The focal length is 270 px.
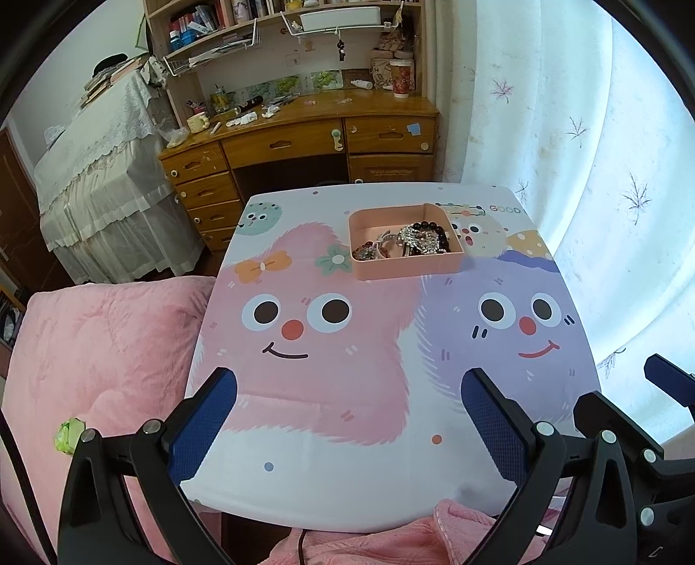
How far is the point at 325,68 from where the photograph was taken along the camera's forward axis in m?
0.995

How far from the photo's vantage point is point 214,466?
0.277 meters

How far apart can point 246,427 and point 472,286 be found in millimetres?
401

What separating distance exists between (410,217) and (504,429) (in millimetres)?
457

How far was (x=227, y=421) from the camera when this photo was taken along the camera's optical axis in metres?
0.316

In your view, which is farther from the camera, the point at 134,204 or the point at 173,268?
the point at 173,268

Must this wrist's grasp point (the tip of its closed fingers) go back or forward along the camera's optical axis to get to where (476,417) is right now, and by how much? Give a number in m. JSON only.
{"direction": "back", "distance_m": 0.038}

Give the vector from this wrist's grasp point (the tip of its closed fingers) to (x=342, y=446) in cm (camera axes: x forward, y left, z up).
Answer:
(15.9, 0.3, -15.1)

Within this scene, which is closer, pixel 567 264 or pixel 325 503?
pixel 325 503

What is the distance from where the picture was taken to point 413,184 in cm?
57.9

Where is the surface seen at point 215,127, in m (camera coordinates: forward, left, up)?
(0.868, 0.552, 0.706)

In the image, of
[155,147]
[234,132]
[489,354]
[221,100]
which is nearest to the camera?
[489,354]

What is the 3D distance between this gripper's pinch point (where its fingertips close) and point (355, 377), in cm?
22.3

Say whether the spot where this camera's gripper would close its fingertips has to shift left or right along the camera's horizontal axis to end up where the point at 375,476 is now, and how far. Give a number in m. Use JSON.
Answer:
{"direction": "right", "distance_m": 0.035}

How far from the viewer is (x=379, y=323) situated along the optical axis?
38.3cm

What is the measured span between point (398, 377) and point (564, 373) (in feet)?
0.875

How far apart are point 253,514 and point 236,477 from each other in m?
0.057

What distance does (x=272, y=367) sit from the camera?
0.360m

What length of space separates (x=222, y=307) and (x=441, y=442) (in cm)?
39.9

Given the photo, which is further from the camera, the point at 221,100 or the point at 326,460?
the point at 221,100

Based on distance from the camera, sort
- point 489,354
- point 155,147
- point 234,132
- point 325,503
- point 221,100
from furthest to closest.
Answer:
point 221,100, point 155,147, point 234,132, point 489,354, point 325,503

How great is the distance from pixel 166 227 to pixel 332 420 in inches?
51.12

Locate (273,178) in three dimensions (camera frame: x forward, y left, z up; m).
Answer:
(1.313, 0.394, 0.629)

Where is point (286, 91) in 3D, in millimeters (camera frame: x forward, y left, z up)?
(1096, 319, 1082)

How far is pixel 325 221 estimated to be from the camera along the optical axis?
527mm

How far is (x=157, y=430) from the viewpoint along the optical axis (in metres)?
0.060

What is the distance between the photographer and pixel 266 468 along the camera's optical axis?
277 millimetres
